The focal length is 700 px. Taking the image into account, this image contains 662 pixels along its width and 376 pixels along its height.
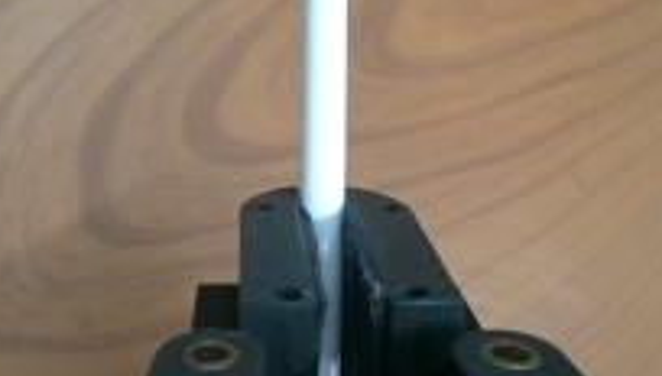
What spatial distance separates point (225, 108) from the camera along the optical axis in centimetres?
14.8

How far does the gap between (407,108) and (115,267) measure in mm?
75

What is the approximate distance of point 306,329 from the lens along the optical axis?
0.266ft

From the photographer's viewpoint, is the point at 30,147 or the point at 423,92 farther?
the point at 423,92

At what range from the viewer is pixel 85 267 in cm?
12.9

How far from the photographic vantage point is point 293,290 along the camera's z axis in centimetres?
8.4

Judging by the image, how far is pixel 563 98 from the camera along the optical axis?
7.21 inches

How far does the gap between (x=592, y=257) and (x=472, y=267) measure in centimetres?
3.5

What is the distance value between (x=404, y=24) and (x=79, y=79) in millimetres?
75

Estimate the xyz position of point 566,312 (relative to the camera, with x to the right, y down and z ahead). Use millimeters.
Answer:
(55, 30, 169)

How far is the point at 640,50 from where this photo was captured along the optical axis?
0.651 feet

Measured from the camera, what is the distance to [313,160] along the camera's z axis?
0.346 feet

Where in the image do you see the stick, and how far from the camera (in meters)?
(326, 56), 0.105 meters

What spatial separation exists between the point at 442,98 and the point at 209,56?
0.055 meters

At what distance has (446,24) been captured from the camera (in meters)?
0.174

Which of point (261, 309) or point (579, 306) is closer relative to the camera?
point (261, 309)

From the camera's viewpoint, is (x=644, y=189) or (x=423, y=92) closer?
(x=423, y=92)

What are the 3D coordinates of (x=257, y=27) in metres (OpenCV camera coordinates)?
(-0.016, -0.035, 0.155)
